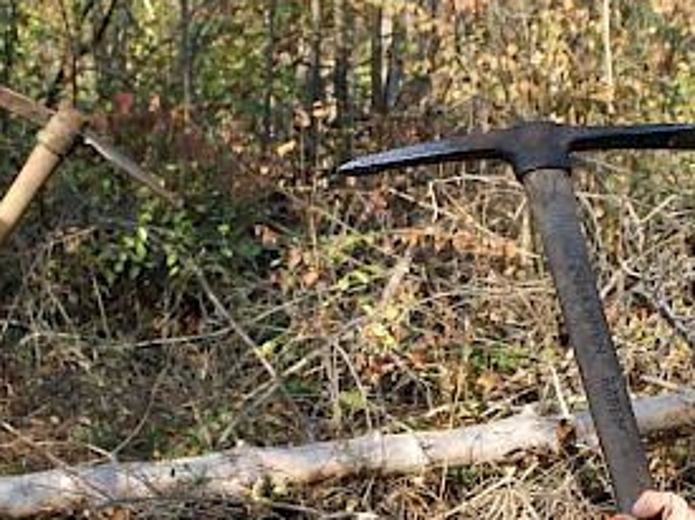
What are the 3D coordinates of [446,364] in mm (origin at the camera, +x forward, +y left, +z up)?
(5430, -371, -392)

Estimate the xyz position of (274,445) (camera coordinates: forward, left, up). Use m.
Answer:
(5.54, 0.28, -0.70)

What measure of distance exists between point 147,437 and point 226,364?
545 mm

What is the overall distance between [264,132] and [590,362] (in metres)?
5.18

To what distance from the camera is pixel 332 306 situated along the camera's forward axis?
229 inches

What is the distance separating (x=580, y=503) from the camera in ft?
15.9

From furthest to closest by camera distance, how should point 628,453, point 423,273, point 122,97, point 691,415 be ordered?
point 122,97, point 423,273, point 691,415, point 628,453

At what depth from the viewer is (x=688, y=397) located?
4.78 meters

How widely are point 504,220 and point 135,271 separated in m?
1.88

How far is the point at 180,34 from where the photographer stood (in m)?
7.36

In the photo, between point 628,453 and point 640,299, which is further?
point 640,299

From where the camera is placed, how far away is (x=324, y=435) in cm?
555

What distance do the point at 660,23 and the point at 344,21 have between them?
1758mm

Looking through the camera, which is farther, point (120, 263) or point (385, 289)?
point (120, 263)

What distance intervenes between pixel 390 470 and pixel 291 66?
9.64 ft

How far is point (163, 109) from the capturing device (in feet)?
23.3

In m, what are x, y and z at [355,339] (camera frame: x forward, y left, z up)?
(5.66, -0.03, -0.31)

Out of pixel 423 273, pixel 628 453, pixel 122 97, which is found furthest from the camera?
pixel 122 97

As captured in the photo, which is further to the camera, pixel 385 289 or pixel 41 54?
pixel 41 54

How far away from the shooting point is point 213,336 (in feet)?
19.2

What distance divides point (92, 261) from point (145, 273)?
35 cm

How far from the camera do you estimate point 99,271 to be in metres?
6.77

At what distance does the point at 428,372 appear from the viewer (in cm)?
552
